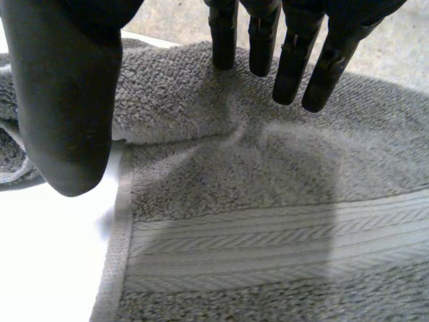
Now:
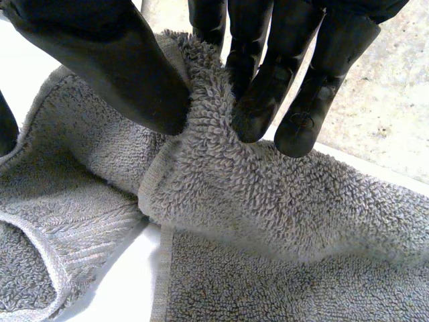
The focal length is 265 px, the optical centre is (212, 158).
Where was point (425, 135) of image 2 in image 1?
[376, 46]
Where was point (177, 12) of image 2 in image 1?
out of view
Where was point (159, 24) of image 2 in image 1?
out of view
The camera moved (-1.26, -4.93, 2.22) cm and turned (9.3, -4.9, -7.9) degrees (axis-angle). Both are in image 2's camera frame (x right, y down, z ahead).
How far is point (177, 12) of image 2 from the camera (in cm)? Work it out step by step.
Same point in image 1: out of view, so can't triangulate
Estimated depth ≈ 79.8 cm
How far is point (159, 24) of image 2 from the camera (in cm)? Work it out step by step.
Same point in image 1: out of view, so can't triangulate
Estimated depth ≈ 84.3 cm
